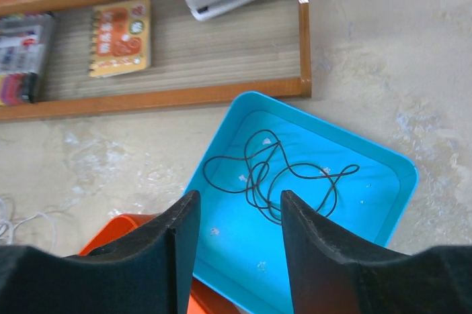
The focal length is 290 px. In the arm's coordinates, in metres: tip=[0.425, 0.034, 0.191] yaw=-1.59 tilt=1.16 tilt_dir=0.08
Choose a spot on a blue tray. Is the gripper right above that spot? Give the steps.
Blue tray: at (395, 182)
Spot straight below the gripper: (278, 218)
Error right in the image ≈ 0.121 m
Error up in the image ≈ 0.034 m
Image right, in the arm's axes = (cos(yaw), sin(yaw)) = (cos(-1.59), sin(-1.59)) = (-0.019, -1.000)
Image up, in the arm's axes = (-sin(yaw), cos(yaw)) = (1.000, -0.019)
Move = error right × image right + error up × image up = 0.121 × (-0.019, -1.000) + 0.034 × (1.000, -0.019) = (0.032, -0.122) m
Goal = tip + move = (0.425, 0.034) + (0.032, -0.122) = (0.457, -0.088) m
Distance to move = √(0.032² + (-0.122)²) = 0.126 m
Lined up (within 0.02 m)? 0.126 ≥ 0.02, so no
